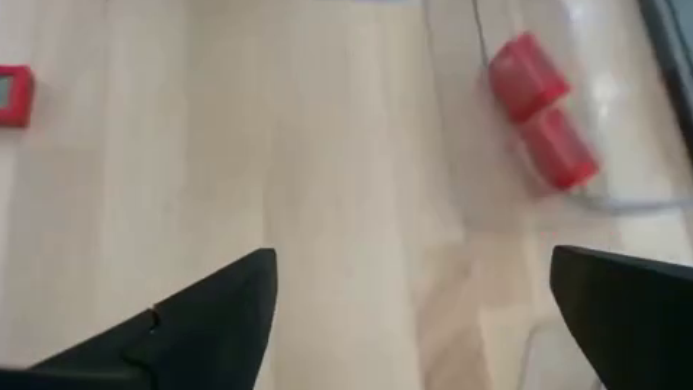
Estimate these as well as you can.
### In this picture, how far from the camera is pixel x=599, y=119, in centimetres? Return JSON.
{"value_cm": 40.0}

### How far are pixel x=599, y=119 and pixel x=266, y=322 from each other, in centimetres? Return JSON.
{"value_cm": 39.6}

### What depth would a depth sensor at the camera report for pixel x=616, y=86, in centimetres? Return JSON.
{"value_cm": 41.7}

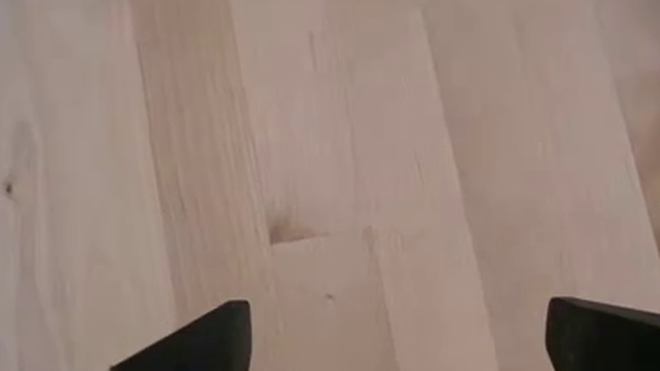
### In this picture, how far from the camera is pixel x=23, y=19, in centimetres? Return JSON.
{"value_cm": 27.8}

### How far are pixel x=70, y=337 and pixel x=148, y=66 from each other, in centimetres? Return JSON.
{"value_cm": 13.0}

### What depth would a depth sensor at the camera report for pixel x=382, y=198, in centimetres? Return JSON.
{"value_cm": 27.0}

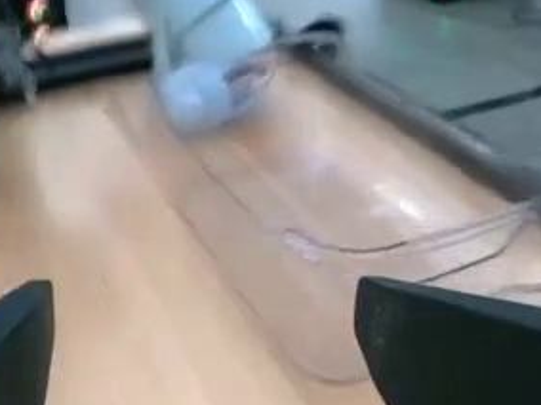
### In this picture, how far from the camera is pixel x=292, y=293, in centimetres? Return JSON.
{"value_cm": 42.5}

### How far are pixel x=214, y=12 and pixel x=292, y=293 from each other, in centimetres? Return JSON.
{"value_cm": 27.6}

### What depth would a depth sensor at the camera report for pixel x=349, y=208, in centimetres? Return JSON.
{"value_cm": 50.9}

